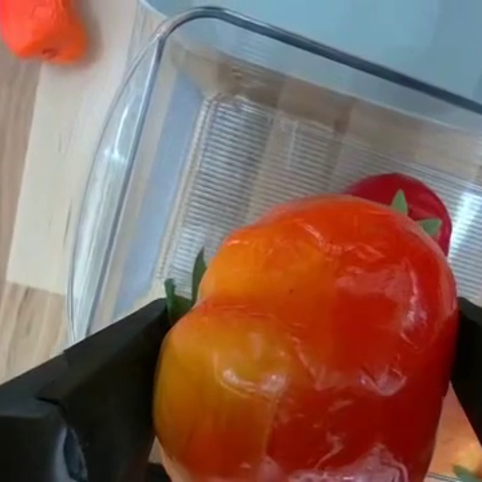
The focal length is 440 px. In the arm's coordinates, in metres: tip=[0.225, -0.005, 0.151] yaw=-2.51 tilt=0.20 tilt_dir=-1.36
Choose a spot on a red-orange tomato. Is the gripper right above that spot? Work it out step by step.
Red-orange tomato: at (307, 351)
Going straight down, the gripper lands at: (308, 321)
Offset right in the image ≈ -0.005 m
Offset up in the image ≈ 0.006 m (measured parallel to the ground, though from here the point appears below the landing spot)
Image right, in the arm's axes = (cos(yaw), sin(yaw)) = (cos(-2.51), sin(-2.51)) = (-0.807, -0.590)
Image up, in the arm's axes = (-sin(yaw), cos(yaw)) = (0.590, -0.807)
Move = offset right * image right + offset up * image up = -0.005 * (-0.807, -0.590) + 0.006 * (0.590, -0.807) = (0.008, -0.002) m
Goal = tip + move = (0.225, -0.005) + (0.008, -0.002) = (0.233, -0.007) m
Length of the move = sqrt(0.008^2 + (-0.002)^2) = 0.008 m
Lined up (within 0.02 m)? 0.008 < 0.02, so yes
